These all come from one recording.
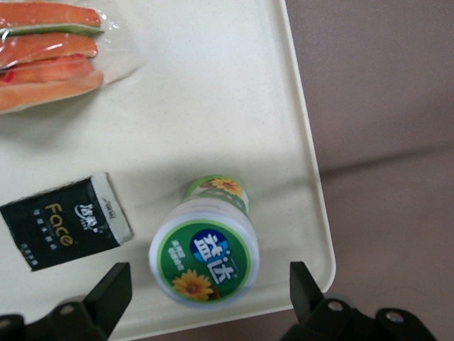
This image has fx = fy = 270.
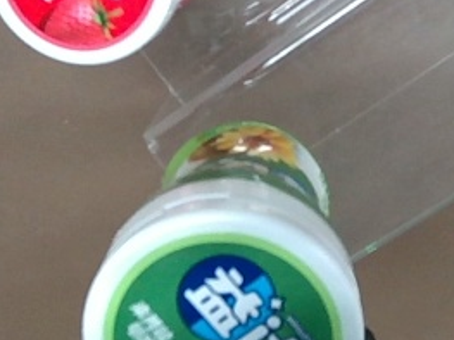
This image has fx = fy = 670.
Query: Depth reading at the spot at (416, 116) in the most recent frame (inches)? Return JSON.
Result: {"answer_in": 8.6}
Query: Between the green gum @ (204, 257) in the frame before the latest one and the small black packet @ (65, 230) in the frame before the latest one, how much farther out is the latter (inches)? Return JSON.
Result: {"answer_in": 2.3}
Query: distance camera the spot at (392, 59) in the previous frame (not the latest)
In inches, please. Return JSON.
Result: {"answer_in": 7.4}
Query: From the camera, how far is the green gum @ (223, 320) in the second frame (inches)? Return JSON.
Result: {"answer_in": 5.1}
